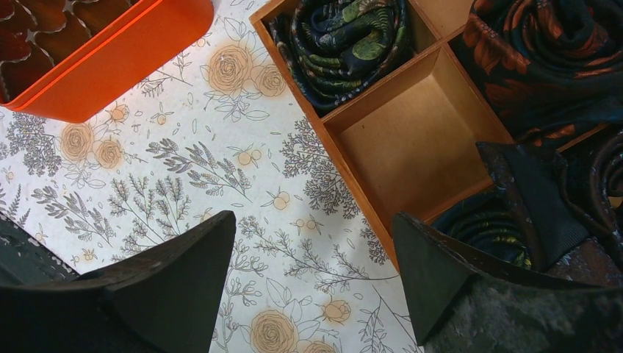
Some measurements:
Since the orange box at (156, 29) won't move, the wooden box at (399, 136) must go to the left in the image to meet it.
Toward the orange box at (156, 29), the wooden box at (399, 136) must move in the image in this vertical direction: up.
